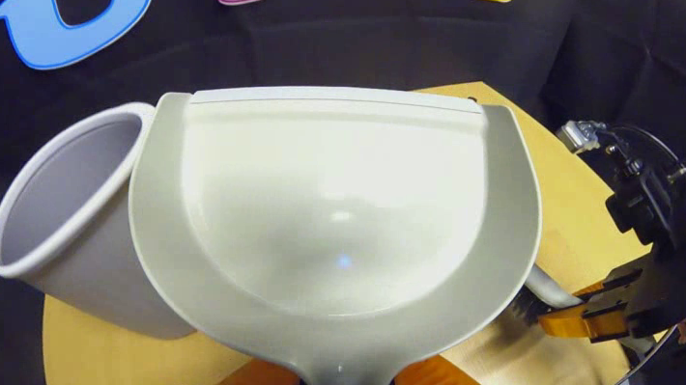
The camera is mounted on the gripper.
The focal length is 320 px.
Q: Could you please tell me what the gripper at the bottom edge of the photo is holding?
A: It is holding a pale grey dustpan.
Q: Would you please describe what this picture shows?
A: A pale grey dustpan is held up close to the camera above a light wooden table, with a grey bin on the left and, on the right, another robot gripper with orange fingers by a brush, against a dark cloth background.
Q: how far is the pale grey dustpan at <335, 206> from pixel <291, 265> in real life
A: 42 mm
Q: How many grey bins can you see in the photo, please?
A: There is one grey bin.
Q: Find the depth of pixel <353, 8>.
A: 491 mm
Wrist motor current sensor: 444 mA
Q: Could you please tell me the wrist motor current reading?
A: 444 mA
